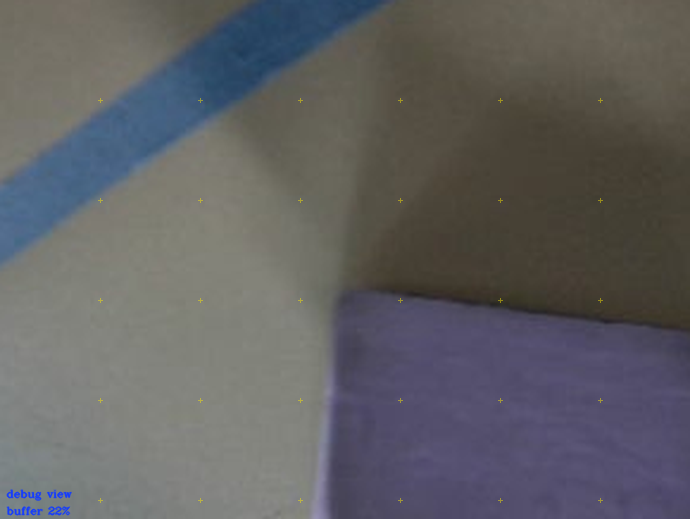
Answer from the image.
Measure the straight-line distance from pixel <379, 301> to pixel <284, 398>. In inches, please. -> around 1.2 inches
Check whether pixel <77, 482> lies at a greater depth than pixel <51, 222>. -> yes
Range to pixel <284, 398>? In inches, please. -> around 7.4 inches
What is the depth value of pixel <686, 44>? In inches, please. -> around 5.8 inches
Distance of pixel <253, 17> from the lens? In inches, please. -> around 6.0 inches
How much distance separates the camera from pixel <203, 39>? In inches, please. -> around 6.1 inches
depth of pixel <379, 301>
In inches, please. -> around 6.6 inches
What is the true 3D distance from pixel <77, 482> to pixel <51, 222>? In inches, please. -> around 2.2 inches
